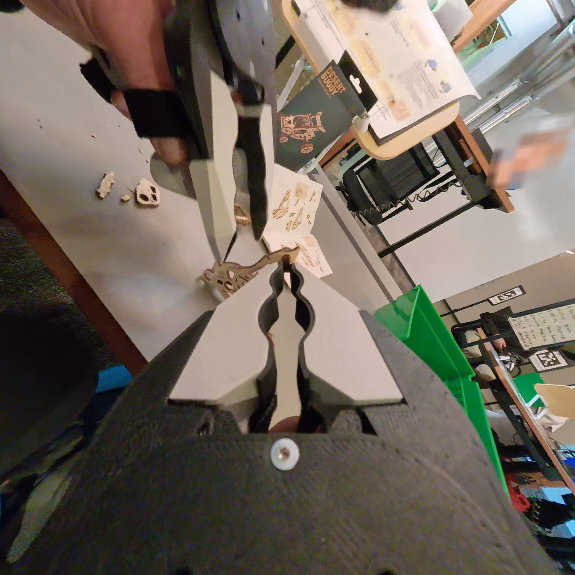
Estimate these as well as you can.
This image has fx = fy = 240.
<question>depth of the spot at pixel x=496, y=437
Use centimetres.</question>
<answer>The depth is 219.0 centimetres.</answer>
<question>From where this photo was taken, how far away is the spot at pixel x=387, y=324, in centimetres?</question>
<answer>Maybe 37.3 centimetres.</answer>
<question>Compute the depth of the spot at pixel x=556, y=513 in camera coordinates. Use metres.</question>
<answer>I'd say 2.570 metres.</answer>
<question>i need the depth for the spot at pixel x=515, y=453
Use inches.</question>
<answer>It's 90.2 inches away.</answer>
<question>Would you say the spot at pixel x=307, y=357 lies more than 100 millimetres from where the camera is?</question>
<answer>no</answer>
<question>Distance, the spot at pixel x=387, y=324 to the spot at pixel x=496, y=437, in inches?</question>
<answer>Looks like 111.6 inches.</answer>
